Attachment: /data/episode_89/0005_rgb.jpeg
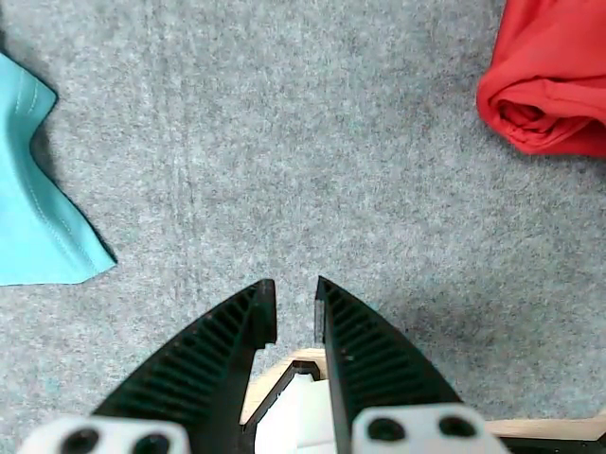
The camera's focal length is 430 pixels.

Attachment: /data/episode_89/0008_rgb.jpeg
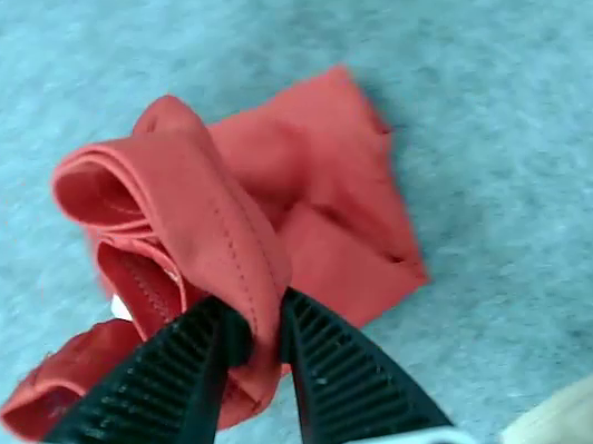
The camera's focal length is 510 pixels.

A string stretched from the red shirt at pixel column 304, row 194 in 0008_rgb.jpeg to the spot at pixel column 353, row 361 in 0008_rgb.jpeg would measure 17.8 cm.
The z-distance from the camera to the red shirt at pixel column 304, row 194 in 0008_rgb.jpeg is 27.1 cm.
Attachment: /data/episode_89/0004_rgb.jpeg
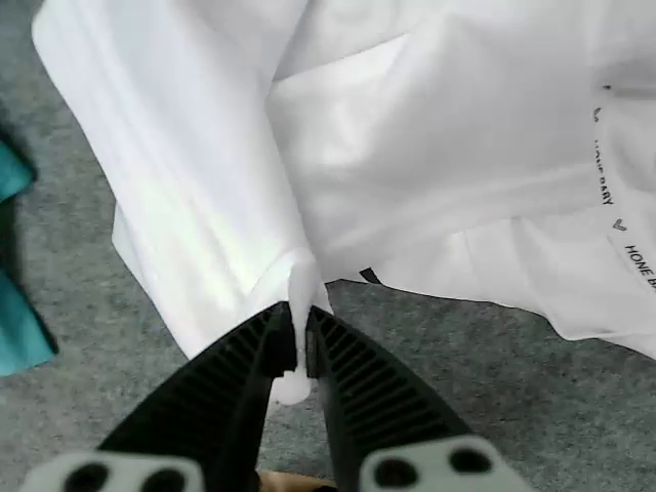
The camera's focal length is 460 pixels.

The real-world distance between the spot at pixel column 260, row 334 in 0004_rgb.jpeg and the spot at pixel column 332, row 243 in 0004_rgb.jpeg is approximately 6.7 cm.
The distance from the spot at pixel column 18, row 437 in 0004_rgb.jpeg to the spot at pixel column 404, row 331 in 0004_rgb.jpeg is 21.7 cm.
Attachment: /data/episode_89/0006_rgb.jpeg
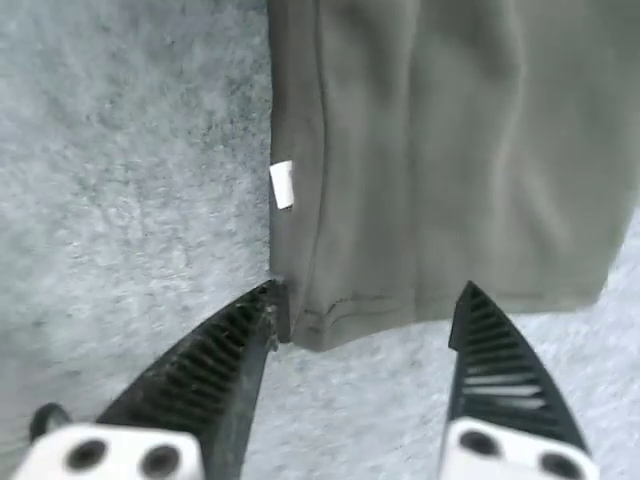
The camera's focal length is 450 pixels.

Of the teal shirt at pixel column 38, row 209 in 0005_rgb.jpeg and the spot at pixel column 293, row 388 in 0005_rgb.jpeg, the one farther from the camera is the spot at pixel column 293, row 388 in 0005_rgb.jpeg.
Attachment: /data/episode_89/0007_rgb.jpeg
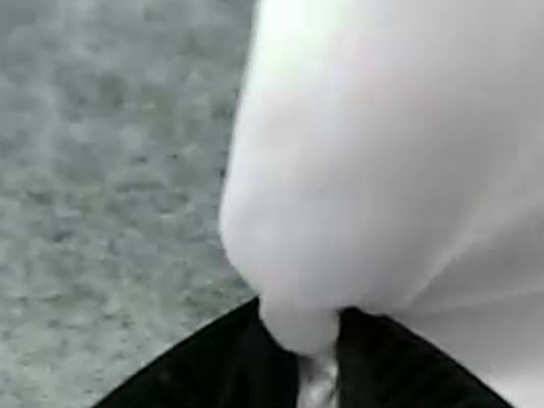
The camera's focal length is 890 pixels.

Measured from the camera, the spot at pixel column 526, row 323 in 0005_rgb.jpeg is 24.9 cm away.
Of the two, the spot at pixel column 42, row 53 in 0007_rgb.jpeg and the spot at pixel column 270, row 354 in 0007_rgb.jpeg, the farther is the spot at pixel column 270, row 354 in 0007_rgb.jpeg.
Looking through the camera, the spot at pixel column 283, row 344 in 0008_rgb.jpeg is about 12.1 cm away.
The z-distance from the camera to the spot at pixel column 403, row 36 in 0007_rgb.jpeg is 7.8 cm.
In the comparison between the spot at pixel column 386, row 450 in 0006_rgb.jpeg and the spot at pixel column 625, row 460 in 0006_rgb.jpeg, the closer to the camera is the spot at pixel column 386, row 450 in 0006_rgb.jpeg.
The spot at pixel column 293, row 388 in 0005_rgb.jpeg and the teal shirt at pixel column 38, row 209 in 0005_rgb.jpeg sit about 17.4 cm from each other.
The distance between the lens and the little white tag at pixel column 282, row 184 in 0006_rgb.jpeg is 16.4 cm.
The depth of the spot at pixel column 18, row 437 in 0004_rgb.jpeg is 25.5 cm.
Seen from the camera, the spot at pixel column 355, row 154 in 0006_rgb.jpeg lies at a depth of 16.1 cm.
